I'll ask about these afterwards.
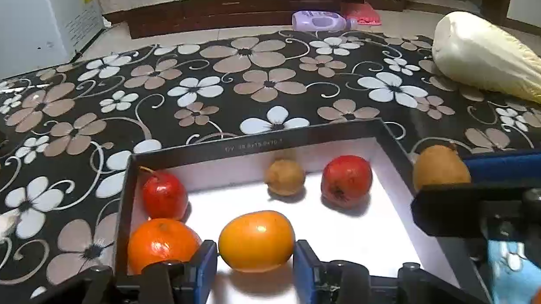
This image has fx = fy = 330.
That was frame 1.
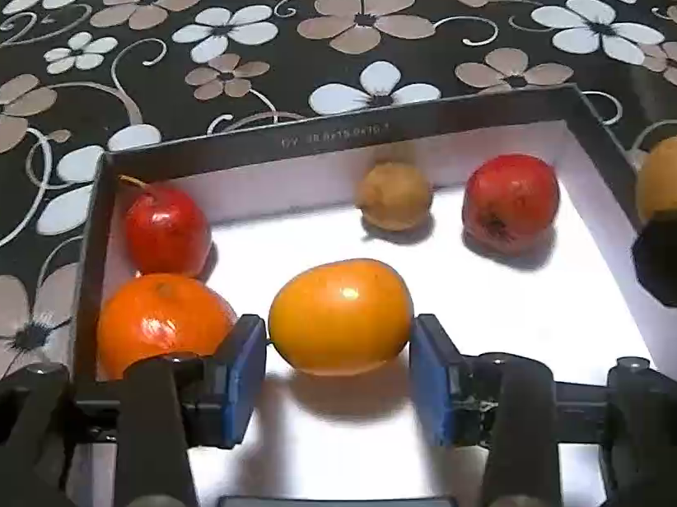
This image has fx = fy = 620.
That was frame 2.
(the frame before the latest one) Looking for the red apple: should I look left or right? left
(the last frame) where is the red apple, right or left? left
